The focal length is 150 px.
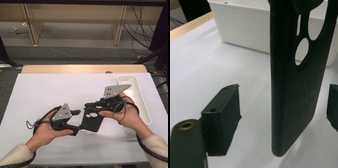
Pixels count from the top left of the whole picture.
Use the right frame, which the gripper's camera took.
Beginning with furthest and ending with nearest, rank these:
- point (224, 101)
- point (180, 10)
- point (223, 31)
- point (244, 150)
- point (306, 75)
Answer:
point (180, 10)
point (223, 31)
point (244, 150)
point (306, 75)
point (224, 101)

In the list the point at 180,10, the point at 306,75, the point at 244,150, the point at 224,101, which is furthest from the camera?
the point at 180,10

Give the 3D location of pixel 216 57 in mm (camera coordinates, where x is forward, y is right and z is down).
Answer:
(342, -80, -57)

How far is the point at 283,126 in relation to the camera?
97mm

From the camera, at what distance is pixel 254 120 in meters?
0.219

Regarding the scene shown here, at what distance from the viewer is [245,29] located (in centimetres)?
31.7

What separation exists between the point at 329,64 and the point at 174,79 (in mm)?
294

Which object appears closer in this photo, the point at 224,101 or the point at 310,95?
the point at 224,101

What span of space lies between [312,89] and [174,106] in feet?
0.702

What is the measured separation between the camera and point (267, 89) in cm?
26.1

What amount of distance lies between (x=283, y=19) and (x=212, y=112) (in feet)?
0.168

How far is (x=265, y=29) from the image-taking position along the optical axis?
0.960 ft

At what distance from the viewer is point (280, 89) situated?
0.083m

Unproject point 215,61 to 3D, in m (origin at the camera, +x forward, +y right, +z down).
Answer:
(0.333, -0.081, -0.048)

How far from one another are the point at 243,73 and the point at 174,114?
0.432 feet

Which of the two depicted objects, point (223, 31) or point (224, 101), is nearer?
point (224, 101)

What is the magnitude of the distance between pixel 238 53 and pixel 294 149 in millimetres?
238

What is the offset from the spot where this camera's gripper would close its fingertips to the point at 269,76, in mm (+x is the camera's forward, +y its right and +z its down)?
(173, 7, -21)

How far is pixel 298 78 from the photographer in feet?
0.297

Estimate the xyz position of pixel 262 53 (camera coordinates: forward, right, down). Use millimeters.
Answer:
(341, 20, -68)

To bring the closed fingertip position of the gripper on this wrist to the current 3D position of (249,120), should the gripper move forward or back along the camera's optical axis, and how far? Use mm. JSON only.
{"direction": "forward", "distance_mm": 108}

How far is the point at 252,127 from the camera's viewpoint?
211 mm

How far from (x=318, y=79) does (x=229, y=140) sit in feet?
0.334

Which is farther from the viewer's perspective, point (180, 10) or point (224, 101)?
point (180, 10)

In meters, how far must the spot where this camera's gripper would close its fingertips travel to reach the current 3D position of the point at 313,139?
0.115

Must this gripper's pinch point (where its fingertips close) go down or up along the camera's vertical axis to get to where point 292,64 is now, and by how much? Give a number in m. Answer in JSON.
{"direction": "up", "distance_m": 0.018}

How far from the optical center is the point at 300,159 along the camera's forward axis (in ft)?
0.568
